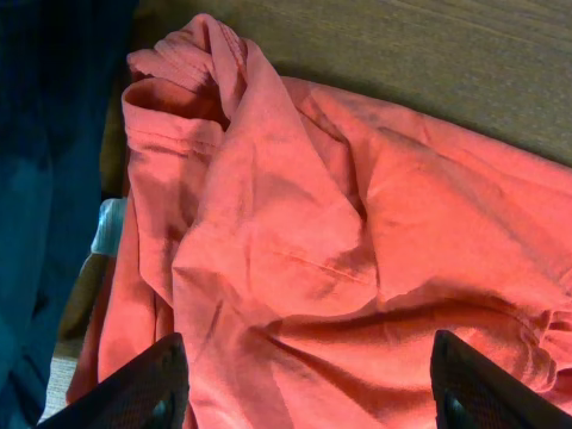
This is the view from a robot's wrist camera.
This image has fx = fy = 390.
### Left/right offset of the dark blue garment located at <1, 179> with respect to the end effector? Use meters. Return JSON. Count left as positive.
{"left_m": 0.124}

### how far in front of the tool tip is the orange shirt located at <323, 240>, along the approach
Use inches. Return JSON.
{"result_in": 4.4}

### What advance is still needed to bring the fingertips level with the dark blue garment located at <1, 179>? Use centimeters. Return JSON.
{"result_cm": 7.4}

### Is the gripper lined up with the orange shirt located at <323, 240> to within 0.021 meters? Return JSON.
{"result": false}

